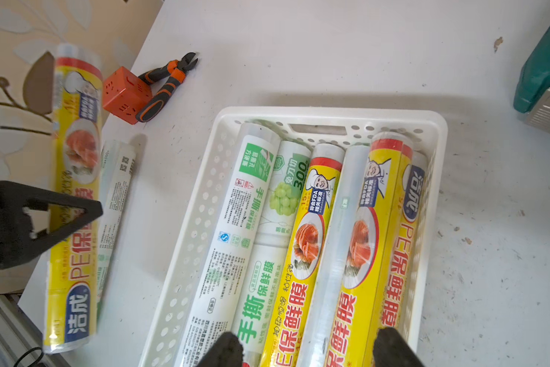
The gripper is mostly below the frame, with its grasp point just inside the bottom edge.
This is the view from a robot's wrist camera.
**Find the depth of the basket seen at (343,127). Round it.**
~26 centimetres.

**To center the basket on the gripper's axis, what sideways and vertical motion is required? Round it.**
4 centimetres right / 4 centimetres up.

